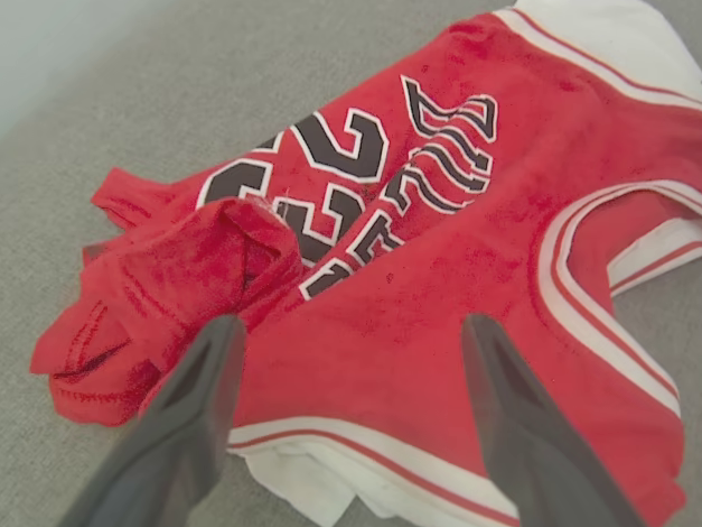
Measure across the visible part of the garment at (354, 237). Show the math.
Real span ≈ 26.6 cm
Edge pixels: (97, 192), (630, 287)
Apparent span = √((630 − 97)² + (287 − 192)²) = 541 px
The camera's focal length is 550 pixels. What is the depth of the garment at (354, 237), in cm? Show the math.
Distance = focal length × real span / apparent span = 550 × 26.6 / 541 = 27.0 cm
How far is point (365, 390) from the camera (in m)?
0.218
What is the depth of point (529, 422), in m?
0.079
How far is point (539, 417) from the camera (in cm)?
7.9
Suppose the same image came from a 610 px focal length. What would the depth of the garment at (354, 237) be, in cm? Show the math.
Distance = focal length × real span / apparent span = 610 × 26.6 / 541 = 30.0 cm
